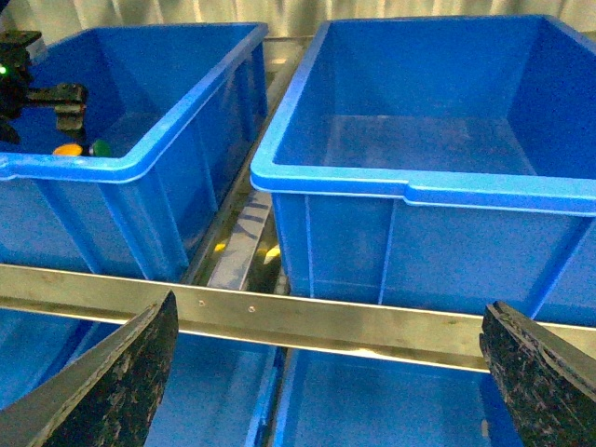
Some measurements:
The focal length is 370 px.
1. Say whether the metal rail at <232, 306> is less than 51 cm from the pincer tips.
yes
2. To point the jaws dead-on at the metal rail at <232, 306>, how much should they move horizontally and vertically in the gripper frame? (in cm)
7.5 cm left, 18.7 cm down
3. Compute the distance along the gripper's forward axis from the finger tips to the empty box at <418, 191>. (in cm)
15.2 cm
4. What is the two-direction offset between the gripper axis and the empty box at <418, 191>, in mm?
73 mm right, 33 mm down
